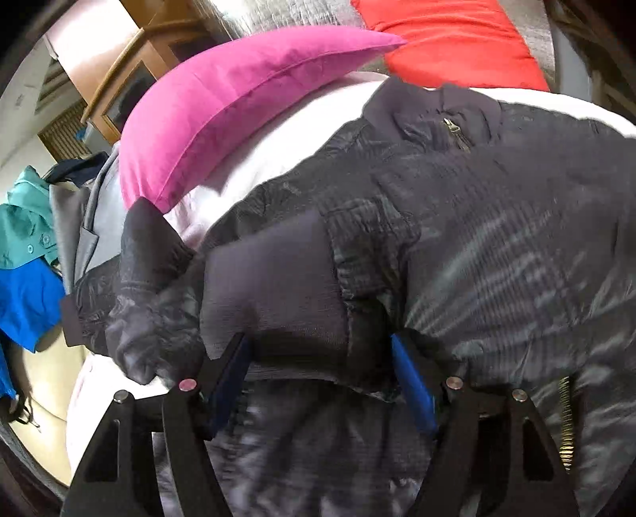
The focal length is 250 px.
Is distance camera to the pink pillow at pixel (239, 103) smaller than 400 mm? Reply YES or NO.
YES
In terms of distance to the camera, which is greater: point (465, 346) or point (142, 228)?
Point (142, 228)
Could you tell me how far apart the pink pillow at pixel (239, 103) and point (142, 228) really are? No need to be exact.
148 mm
